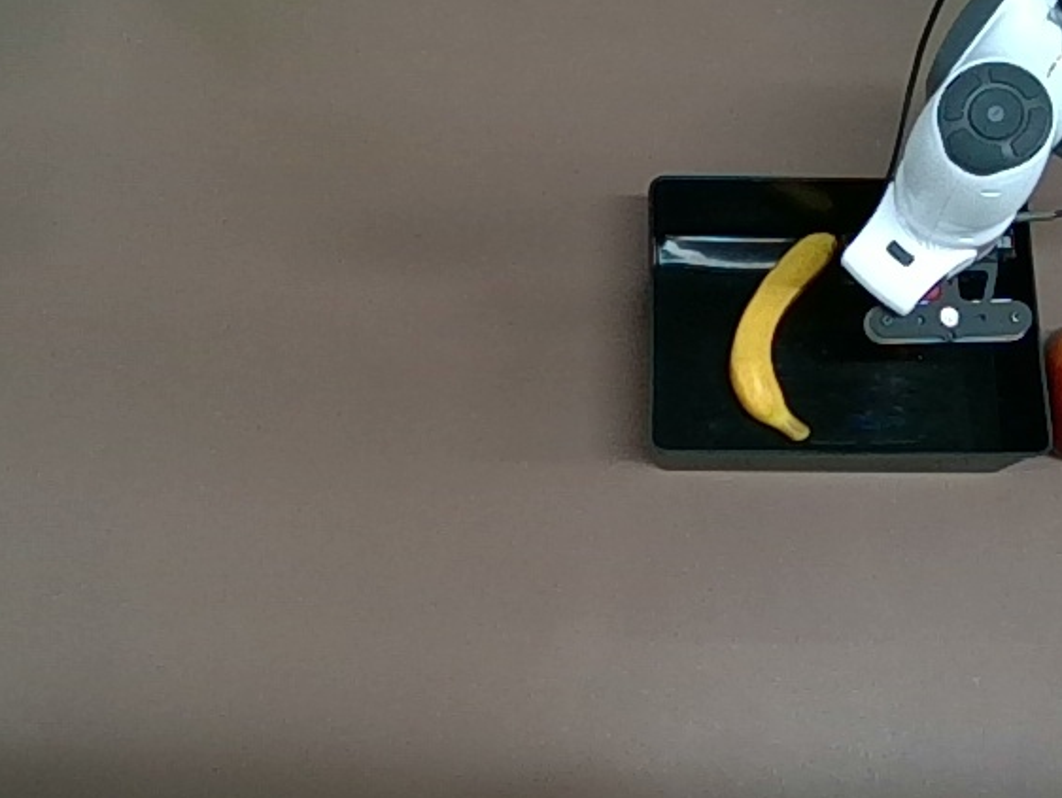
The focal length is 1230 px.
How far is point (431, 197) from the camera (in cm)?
116.2
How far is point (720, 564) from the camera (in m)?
1.054
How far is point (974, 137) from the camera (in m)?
0.750
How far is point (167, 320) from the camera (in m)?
1.123
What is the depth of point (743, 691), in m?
1.019
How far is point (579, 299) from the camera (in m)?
1.127
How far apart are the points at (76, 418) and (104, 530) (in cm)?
10.6
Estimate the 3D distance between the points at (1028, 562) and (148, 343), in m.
0.797
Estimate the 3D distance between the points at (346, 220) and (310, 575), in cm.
33.1
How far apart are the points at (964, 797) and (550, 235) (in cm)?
59.6
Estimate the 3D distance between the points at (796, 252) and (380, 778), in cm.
56.8
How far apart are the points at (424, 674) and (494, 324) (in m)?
0.312
